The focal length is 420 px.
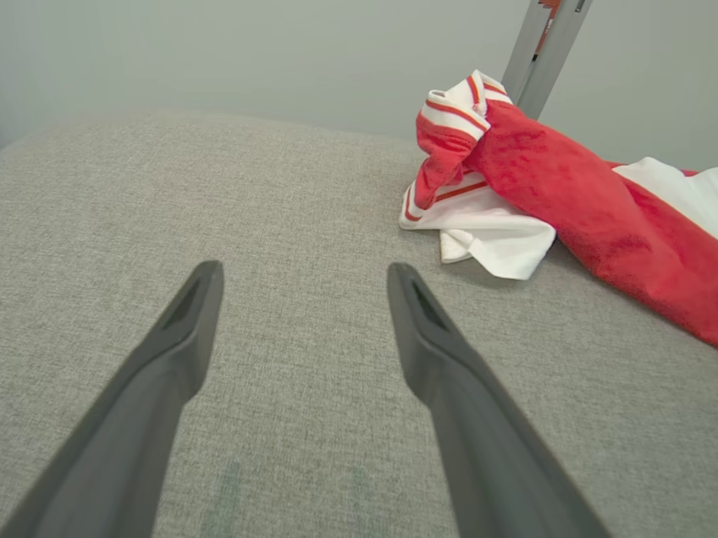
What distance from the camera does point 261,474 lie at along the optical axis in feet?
0.50

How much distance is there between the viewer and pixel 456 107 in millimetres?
244

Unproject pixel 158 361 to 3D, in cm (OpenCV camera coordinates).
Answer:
(-3.5, 1.6, 6.9)

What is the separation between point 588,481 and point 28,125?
984 millimetres

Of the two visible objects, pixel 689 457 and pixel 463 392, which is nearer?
pixel 463 392

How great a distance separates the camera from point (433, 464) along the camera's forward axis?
168 mm

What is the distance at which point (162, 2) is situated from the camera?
22.62 inches

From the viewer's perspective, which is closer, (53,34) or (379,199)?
(379,199)

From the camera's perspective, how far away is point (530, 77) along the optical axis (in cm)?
64.1

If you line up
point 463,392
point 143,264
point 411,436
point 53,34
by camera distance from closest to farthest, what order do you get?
1. point 463,392
2. point 411,436
3. point 143,264
4. point 53,34

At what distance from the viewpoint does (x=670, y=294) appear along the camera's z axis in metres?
0.25

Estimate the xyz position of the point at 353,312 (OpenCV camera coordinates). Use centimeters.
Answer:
(-0.3, 2.2, 21.4)

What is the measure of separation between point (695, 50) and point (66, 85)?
989 mm

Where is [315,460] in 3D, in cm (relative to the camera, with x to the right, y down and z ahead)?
(-1.7, 7.3, 16.0)

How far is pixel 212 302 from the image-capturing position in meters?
0.09

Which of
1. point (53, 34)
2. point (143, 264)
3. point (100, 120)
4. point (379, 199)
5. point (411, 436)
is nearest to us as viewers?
point (411, 436)

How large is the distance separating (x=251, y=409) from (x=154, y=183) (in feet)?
0.61

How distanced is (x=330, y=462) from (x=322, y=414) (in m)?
0.02

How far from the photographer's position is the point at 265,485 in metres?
0.15

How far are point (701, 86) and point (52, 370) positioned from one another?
83.8 centimetres

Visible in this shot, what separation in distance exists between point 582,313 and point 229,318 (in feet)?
0.62

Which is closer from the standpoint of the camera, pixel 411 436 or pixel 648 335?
pixel 411 436

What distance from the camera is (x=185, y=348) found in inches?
2.88
